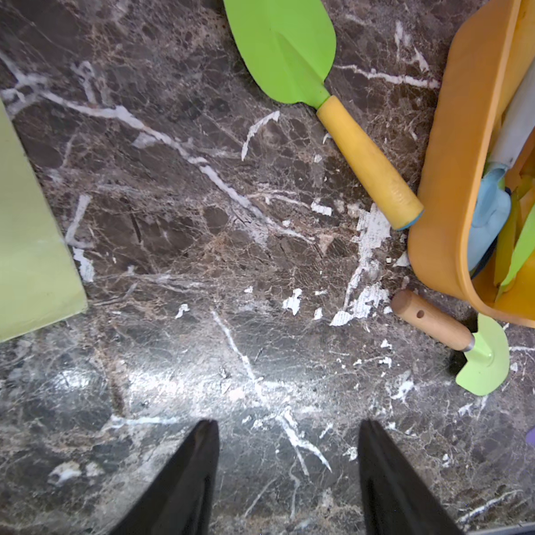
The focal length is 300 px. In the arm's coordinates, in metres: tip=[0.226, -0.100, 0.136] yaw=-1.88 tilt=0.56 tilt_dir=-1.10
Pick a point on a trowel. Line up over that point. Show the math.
Trowel: pixel (432, 324)
Going straight down, the gripper lands at: (215, 330)
Offset right in the picture ≈ 0.177 m
Offset up in the picture ≈ -0.009 m (measured in the arm's xy plane; from this camera angle, the point appears above the landing spot)
Picture right, in the arm's axes = (cos(yaw), sin(yaw)) = (cos(-1.88), sin(-1.88)) = (-0.304, -0.953)
Picture up, in the arm's axes = (-sin(yaw), cos(yaw)) = (0.953, -0.304)
Move = offset right × picture right + offset up × picture up = 0.177 × (-0.304, -0.953) + (-0.009) × (0.953, -0.304) = (-0.062, -0.166) m
Target = tip + move = (0.226, -0.100) + (-0.062, -0.166) = (0.164, -0.266) m
Distance to move = √((-0.062)² + (-0.166)²) = 0.177 m
Already lined up (within 0.02 m)? 0.177 ≥ 0.02, so no
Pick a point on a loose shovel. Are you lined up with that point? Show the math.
Loose shovel: pixel (314, 92)
Going straight down, the gripper lands at: (215, 330)
Offset right in the picture ≈ 0.071 m
Offset up in the picture ≈ 0.155 m
Picture right, in the arm's axes = (cos(yaw), sin(yaw)) = (cos(-1.88), sin(-1.88)) = (-0.304, -0.953)
Picture up, in the arm's axes = (-sin(yaw), cos(yaw)) = (0.953, -0.304)
Move = offset right × picture right + offset up × picture up = 0.071 × (-0.304, -0.953) + 0.155 × (0.953, -0.304) = (0.126, -0.115) m
Target = tip + move = (0.226, -0.100) + (0.126, -0.115) = (0.352, -0.215) m
Distance to move = √(0.126² + (-0.115)²) = 0.171 m
Lined up (within 0.02 m)? 0.171 ≥ 0.02, so no
